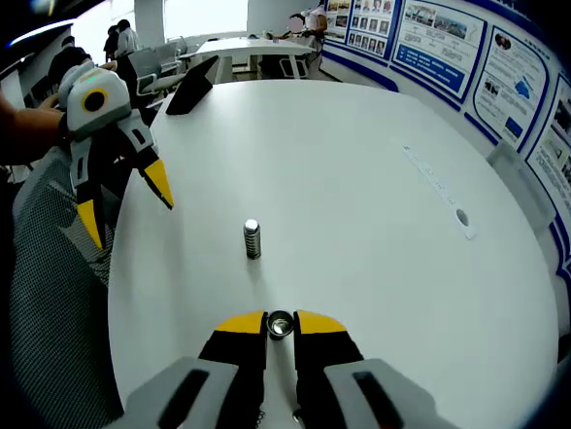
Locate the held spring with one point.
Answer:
(280, 326)

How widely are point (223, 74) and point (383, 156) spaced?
1.96 m

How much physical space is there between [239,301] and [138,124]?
219mm

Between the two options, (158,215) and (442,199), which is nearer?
(158,215)

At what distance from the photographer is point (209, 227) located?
241mm

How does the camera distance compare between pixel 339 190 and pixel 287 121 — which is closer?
pixel 339 190

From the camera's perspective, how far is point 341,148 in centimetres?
36.9

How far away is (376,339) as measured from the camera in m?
0.17

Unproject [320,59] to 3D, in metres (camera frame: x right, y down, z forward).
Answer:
(0.446, -1.897, 1.976)

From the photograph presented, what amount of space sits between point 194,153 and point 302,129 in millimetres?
218

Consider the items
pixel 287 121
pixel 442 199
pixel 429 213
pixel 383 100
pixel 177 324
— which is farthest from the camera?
pixel 383 100

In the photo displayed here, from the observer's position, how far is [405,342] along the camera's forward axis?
168 mm

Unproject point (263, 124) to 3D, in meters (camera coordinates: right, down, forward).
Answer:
(-0.045, -0.191, 0.402)

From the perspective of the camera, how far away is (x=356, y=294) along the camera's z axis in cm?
20.4

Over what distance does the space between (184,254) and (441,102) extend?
2.46 meters

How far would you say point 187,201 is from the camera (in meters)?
0.26

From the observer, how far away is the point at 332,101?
0.53 m

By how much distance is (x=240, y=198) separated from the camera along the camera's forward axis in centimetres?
27.2
